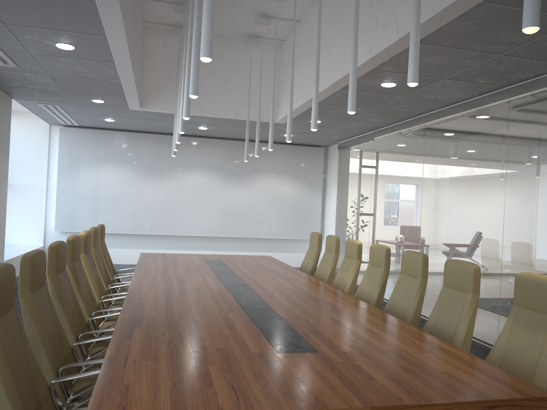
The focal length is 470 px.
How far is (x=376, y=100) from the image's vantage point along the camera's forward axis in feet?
23.8

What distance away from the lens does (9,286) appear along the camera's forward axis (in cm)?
263

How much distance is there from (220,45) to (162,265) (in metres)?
4.61

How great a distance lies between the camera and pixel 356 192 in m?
10.8

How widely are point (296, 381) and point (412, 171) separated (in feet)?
21.7

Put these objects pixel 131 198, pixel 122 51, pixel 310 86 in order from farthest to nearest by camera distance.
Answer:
1. pixel 131 198
2. pixel 310 86
3. pixel 122 51

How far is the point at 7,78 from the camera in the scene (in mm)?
7001

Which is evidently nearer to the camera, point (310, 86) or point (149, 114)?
point (310, 86)

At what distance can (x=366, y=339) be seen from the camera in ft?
10.9

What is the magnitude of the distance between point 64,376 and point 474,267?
322 centimetres

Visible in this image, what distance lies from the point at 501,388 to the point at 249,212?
9957mm

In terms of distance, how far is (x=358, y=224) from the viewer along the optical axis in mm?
10166

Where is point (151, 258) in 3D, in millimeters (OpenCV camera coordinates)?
(-1916, 842, 7434)

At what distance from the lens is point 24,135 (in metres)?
11.1

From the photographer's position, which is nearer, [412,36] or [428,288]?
[412,36]

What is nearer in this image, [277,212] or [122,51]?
[122,51]

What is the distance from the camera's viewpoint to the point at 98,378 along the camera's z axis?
2375 mm

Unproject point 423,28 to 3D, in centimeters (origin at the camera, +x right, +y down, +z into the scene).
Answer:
(137, -161, 431)

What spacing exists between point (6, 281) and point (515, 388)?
280 centimetres

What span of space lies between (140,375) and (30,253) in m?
1.37

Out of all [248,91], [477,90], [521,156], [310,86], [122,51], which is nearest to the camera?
[122,51]

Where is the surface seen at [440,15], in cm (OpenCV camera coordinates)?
(142, -161, 402)

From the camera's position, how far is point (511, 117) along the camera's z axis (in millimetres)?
6106
